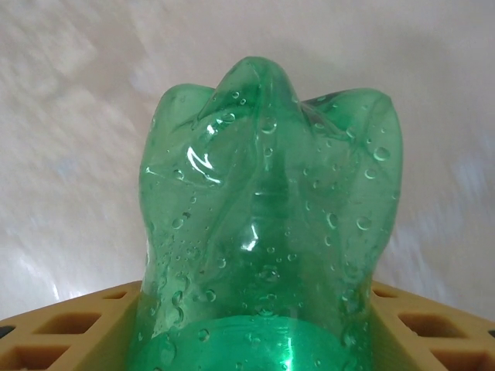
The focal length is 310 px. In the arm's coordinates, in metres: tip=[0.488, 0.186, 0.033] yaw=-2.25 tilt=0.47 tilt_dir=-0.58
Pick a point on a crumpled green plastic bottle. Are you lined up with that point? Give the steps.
Crumpled green plastic bottle: pixel (267, 224)
Spot straight below the gripper: (247, 293)
Offset right in the image ≈ 0.006 m
Offset up in the image ≈ 0.024 m
Image right, in the arm's axes = (cos(yaw), sin(yaw)) = (cos(-2.25), sin(-2.25)) = (-0.628, -0.778)
Image up, in the arm's axes = (-sin(yaw), cos(yaw)) = (0.778, -0.628)
Move = offset right * image right + offset up * image up = 0.006 * (-0.628, -0.778) + 0.024 * (0.778, -0.628) = (0.015, -0.020) m
Target = tip + move = (0.488, 0.186) + (0.015, -0.020) = (0.503, 0.166) m
Length of the move = sqrt(0.015^2 + (-0.020)^2) = 0.025 m
Lined up (within 0.02 m)? 0.025 >= 0.02, so no
